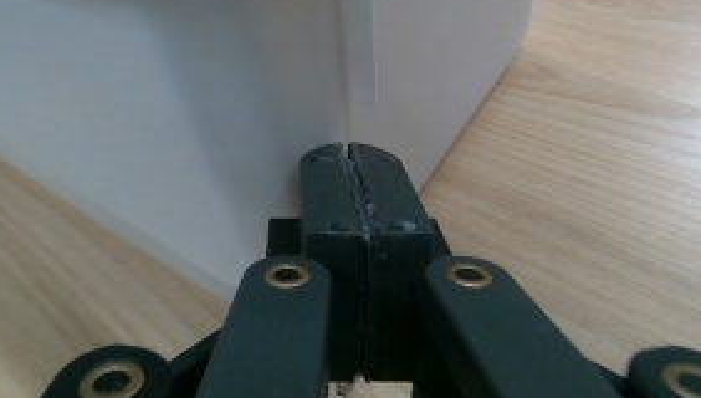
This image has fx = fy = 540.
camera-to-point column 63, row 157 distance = 151 millimeters
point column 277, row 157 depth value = 89 millimeters
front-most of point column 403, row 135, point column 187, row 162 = Point column 187, row 162
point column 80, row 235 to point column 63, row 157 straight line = 36 millimeters
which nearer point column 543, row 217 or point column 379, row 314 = Point column 379, row 314
